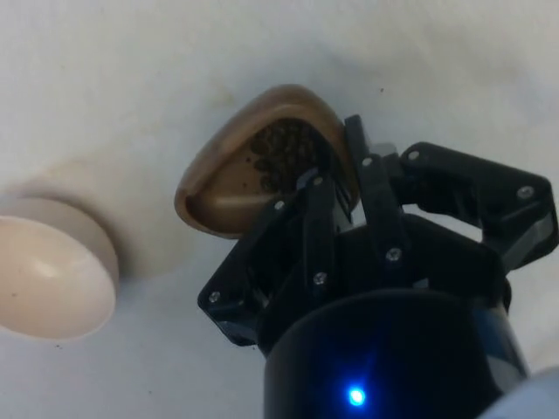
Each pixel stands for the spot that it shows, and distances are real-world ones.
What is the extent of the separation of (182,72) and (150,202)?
0.349 feet

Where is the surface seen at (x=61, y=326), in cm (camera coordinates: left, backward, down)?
(17.0, -41.3, 8.2)

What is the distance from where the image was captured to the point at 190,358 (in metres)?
0.50

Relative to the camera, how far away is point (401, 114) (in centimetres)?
33.7

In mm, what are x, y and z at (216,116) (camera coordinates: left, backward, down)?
(43, -347, -67)

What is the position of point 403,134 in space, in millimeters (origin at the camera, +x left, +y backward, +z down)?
(-79, -345, -55)

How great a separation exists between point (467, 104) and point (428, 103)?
0.93 inches

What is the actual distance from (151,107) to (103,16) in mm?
60

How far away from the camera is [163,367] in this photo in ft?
1.67

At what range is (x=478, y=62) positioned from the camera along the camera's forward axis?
314 mm

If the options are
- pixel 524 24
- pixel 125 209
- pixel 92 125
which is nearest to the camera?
pixel 524 24

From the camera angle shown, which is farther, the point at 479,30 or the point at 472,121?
the point at 472,121

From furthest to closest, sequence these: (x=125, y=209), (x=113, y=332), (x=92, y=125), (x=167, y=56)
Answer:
(x=113, y=332), (x=125, y=209), (x=92, y=125), (x=167, y=56)

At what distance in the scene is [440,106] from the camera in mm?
332

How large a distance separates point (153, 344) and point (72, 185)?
0.576 feet

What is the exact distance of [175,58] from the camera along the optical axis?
1.068 ft

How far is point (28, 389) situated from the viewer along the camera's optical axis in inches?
21.30

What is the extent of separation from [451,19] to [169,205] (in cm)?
22.5

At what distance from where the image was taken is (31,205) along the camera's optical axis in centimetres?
36.1

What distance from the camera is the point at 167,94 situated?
0.34 meters

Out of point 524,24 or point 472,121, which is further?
point 472,121

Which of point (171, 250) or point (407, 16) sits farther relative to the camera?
point (171, 250)
